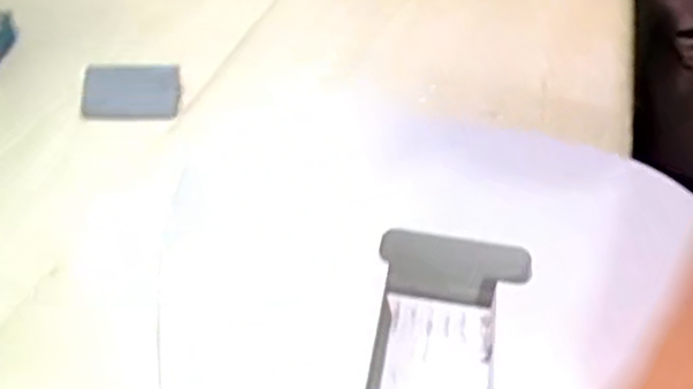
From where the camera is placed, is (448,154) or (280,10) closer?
(448,154)

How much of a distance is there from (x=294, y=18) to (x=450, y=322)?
339 millimetres

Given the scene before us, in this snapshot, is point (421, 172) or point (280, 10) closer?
point (421, 172)

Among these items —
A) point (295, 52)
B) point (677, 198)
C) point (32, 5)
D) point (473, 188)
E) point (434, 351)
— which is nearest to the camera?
point (434, 351)

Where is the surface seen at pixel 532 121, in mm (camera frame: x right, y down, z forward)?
(141, -55, 556)

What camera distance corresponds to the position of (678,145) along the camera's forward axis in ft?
3.064

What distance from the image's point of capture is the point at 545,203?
46.0cm

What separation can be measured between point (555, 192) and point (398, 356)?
166mm

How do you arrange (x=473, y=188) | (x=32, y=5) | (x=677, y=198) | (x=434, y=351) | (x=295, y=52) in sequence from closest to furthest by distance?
(x=434, y=351) < (x=677, y=198) < (x=473, y=188) < (x=295, y=52) < (x=32, y=5)

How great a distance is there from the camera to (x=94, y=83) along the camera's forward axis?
538mm

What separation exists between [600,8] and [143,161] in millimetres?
446

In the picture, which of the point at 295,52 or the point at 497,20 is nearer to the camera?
the point at 295,52

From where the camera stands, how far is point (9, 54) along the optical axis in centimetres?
60.2

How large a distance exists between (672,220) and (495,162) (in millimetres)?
119

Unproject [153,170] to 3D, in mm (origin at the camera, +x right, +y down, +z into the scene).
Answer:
(-145, -18, 550)

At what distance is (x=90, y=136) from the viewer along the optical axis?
1.809 feet

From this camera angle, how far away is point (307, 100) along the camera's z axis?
0.555m

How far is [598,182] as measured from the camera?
46.1cm

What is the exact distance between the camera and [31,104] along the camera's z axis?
1.864 feet

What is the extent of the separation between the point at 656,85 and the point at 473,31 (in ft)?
1.474

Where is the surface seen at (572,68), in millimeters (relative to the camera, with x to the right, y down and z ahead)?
(189, -105, 613)

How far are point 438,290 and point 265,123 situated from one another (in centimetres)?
19.5

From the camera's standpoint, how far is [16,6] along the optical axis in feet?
2.161
